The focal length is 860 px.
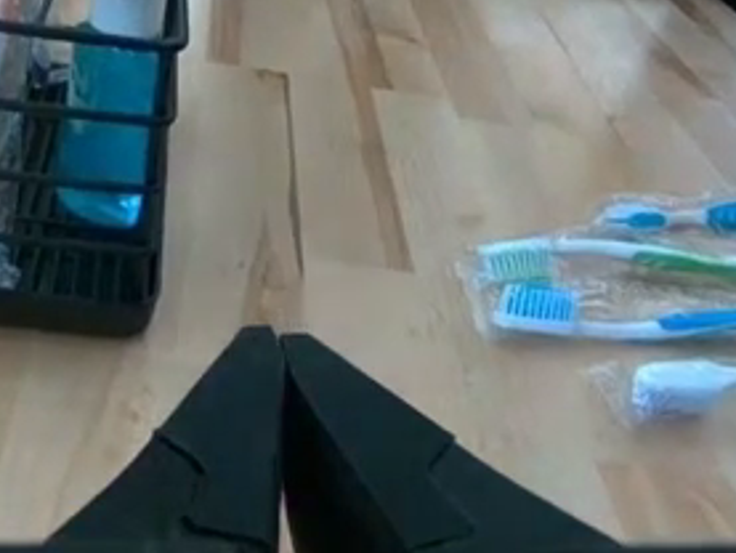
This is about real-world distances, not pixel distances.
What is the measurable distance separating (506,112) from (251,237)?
0.158m

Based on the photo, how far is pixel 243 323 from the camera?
22.7 cm

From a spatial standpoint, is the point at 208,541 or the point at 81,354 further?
the point at 81,354

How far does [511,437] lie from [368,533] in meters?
0.155

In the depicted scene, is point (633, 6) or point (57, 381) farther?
point (633, 6)

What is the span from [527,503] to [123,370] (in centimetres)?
15.0

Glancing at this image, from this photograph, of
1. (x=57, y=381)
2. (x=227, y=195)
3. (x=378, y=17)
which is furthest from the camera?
(x=378, y=17)

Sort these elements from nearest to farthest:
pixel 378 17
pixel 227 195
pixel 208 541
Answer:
pixel 208 541 < pixel 227 195 < pixel 378 17

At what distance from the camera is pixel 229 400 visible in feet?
0.276

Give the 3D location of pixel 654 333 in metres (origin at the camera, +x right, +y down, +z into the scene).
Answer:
(0.080, 0.016, 0.270)

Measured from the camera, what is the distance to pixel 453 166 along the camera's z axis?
322 mm

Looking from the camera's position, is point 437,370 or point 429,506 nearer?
point 429,506

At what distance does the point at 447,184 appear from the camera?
311 millimetres

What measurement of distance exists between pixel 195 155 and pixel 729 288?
178mm

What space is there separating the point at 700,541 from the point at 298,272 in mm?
117

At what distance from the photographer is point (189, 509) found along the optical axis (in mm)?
62

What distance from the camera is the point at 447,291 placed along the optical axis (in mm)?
262

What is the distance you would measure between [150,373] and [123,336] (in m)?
0.014

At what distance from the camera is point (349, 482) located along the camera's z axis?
0.244 ft

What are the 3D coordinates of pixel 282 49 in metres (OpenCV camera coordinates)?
(-0.037, -0.099, 0.369)

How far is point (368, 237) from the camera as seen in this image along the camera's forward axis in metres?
0.272

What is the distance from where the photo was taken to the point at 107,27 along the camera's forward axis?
18.5 centimetres

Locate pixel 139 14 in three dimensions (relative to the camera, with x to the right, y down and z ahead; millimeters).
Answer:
(-51, -59, 184)
